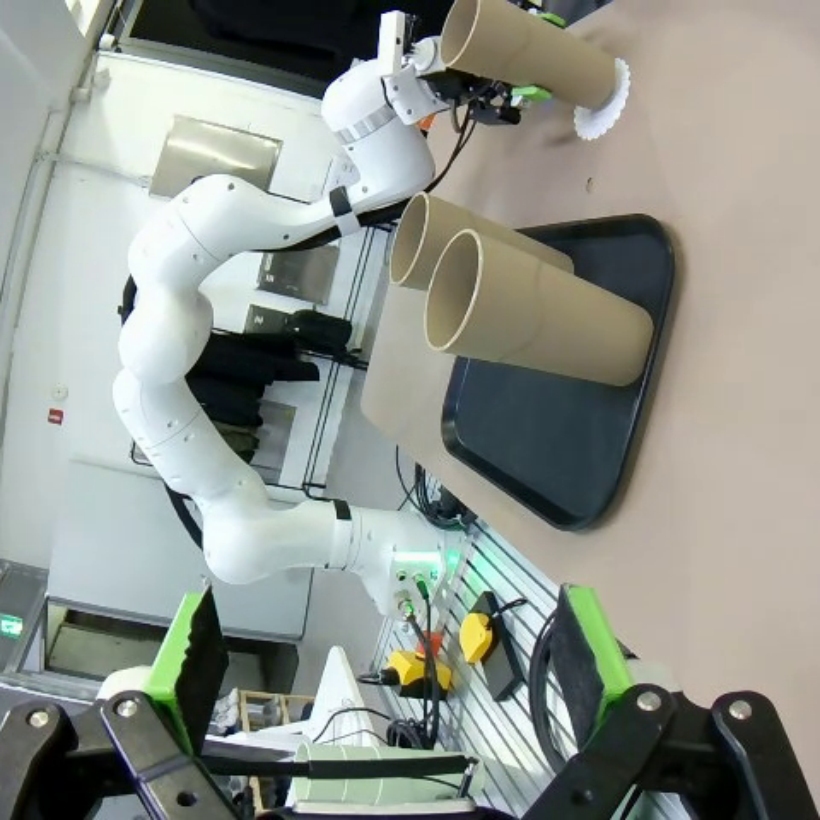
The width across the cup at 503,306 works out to 7.3 cm.
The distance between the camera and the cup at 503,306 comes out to 38.2 cm.
